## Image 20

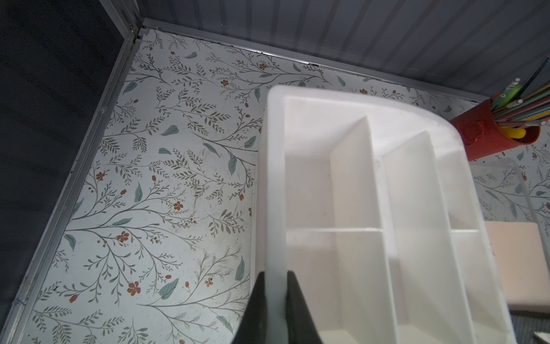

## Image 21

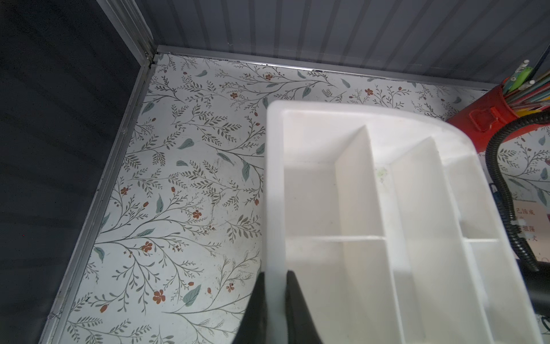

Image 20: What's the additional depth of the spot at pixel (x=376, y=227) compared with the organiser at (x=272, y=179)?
4.1 cm
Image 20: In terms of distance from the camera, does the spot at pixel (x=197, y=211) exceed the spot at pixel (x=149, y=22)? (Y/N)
N
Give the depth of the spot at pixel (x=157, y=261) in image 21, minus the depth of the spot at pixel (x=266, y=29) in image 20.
-11.7 cm
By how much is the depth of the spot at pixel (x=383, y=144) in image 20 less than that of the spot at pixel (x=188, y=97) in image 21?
24.4 cm
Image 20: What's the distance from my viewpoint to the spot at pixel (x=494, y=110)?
32.9 cm
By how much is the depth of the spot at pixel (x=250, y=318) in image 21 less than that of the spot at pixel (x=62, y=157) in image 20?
26.9 cm
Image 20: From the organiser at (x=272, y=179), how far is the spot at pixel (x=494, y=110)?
45.7 cm
